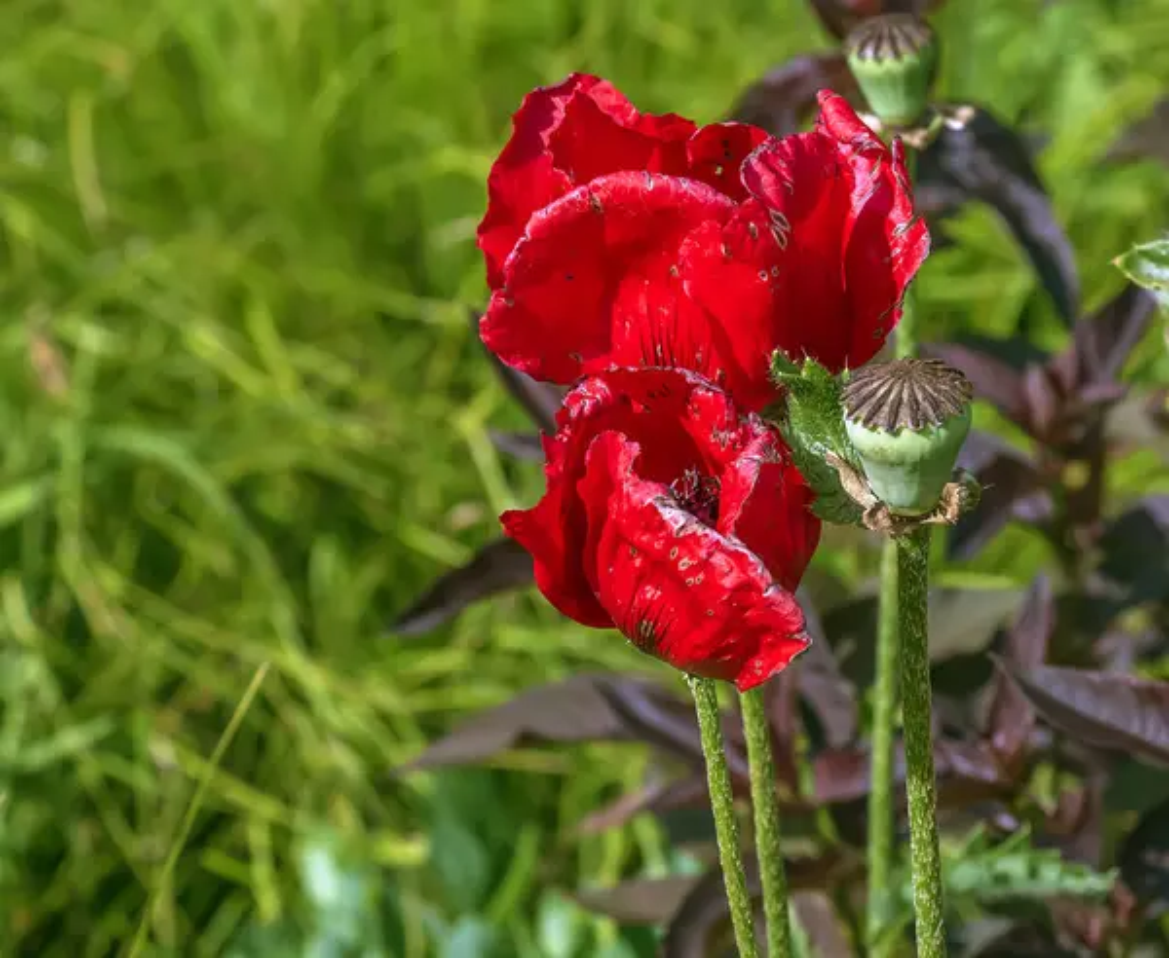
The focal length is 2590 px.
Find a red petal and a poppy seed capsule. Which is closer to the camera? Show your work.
Red petal: pixel (811, 254), depth ≈ 52.4 cm
Poppy seed capsule: pixel (908, 429), depth ≈ 46.9 cm
Compare the depths: 46.9 < 52.4
Closer to the camera: poppy seed capsule
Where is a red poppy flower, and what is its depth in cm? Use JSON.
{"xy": [690, 244], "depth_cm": 51.2}
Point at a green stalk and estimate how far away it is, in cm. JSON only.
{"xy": [883, 694], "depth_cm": 66.6}
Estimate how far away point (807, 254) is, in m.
0.52
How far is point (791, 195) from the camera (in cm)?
51.8
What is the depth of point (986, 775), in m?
0.73
